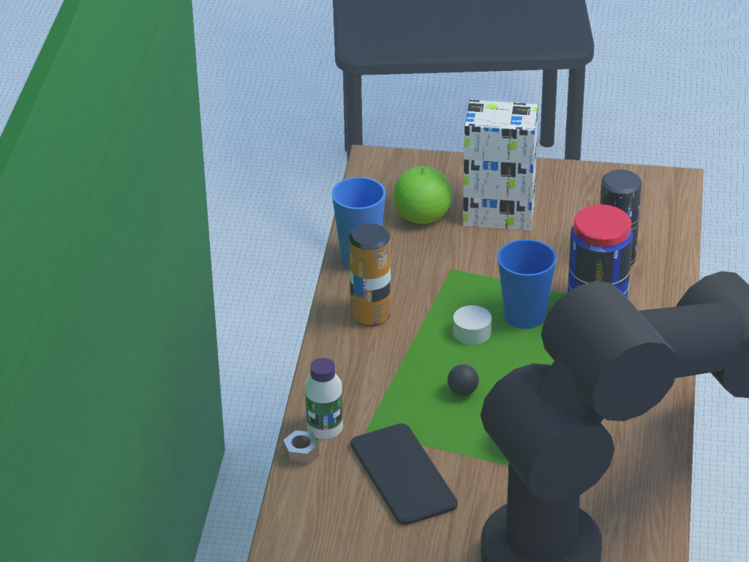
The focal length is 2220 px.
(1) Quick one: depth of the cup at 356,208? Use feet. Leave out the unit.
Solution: 9.6
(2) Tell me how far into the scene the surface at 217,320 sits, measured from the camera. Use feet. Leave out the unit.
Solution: 12.9
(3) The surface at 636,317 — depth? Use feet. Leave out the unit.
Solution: 7.8
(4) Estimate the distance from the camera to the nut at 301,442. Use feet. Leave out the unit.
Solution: 8.9
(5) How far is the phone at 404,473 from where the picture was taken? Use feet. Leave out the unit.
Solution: 8.8
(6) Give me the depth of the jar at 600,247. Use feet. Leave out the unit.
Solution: 9.3
